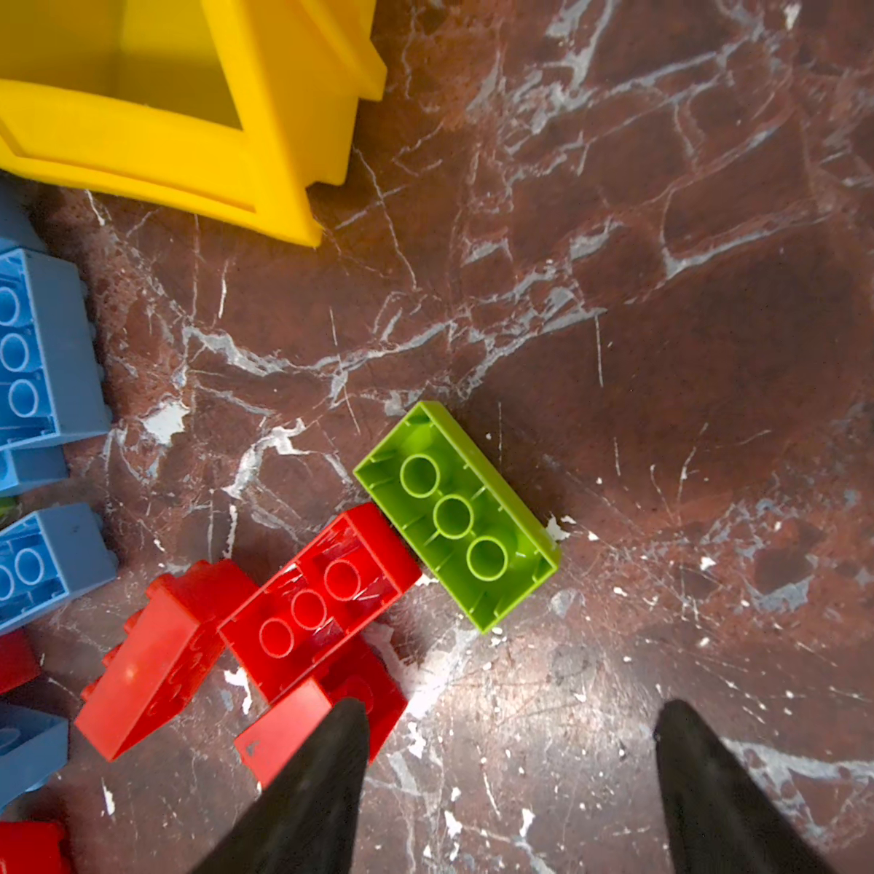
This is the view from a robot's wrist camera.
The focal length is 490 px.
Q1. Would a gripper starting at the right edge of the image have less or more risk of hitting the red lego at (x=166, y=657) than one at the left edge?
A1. less

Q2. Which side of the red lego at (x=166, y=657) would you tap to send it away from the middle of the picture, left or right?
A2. right

